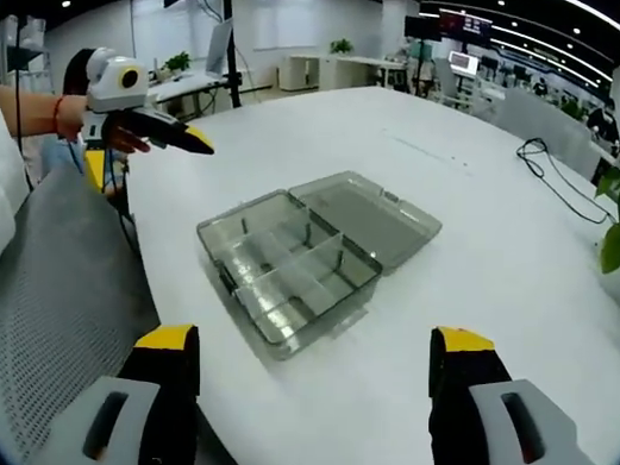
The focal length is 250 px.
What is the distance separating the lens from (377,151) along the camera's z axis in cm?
49.2

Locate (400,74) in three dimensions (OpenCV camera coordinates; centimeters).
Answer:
(144.9, -252.2, 326.6)

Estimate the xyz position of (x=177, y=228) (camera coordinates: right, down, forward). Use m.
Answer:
(-0.184, -0.003, 0.317)

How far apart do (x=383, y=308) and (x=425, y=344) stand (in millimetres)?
55

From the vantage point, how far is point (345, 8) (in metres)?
4.094

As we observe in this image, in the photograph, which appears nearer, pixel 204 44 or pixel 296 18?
pixel 204 44

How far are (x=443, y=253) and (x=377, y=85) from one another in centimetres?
446.5

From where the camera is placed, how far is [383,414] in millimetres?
154

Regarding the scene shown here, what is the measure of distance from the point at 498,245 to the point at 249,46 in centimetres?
532.5

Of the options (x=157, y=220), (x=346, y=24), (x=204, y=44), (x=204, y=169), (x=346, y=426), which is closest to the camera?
(x=346, y=426)

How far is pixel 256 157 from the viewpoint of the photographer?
1.545 ft

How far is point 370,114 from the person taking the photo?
70.3 cm

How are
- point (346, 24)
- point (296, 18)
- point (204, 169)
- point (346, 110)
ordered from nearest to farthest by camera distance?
point (204, 169) < point (346, 110) < point (296, 18) < point (346, 24)

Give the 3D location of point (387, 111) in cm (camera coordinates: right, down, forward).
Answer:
(26.2, -40.9, 75.3)

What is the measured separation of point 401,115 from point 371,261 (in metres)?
0.686

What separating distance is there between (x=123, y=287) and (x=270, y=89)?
17.239 ft

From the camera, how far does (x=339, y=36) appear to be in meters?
4.510

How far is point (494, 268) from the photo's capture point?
0.833 feet

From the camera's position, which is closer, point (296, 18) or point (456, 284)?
point (456, 284)

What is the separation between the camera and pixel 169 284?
248mm

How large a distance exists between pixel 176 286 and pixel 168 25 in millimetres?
5299

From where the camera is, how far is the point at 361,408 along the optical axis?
6.28 inches

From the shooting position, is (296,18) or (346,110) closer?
(346,110)
